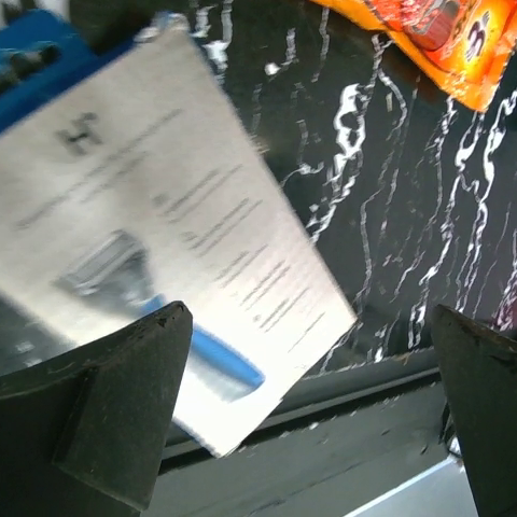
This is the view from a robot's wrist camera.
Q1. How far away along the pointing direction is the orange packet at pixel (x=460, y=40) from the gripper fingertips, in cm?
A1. Around 19.0 centimeters.

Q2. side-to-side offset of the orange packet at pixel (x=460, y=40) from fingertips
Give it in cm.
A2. 8.8 centimeters to the right.

